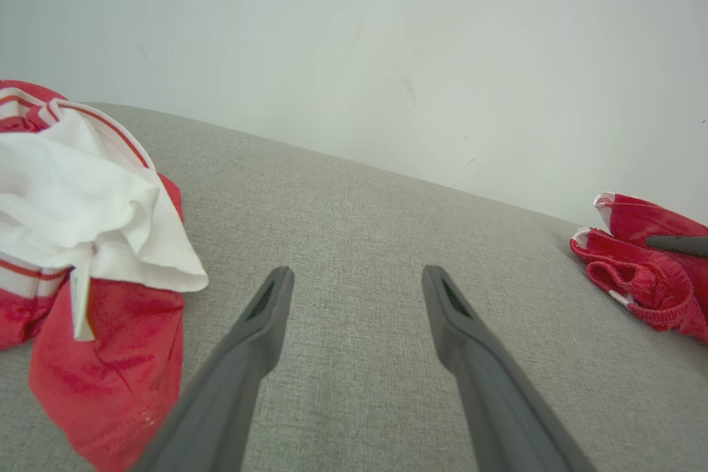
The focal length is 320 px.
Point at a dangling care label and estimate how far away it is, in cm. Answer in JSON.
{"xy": [80, 274], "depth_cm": 11.5}
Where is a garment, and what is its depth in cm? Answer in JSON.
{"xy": [680, 290], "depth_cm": 26.0}
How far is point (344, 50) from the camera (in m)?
0.496
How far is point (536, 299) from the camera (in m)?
0.259
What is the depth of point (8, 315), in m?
0.127
